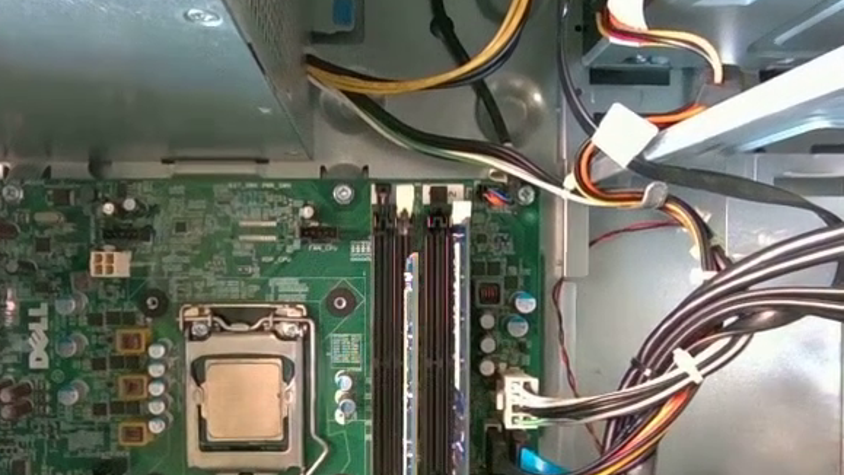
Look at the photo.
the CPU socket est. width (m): 0.050
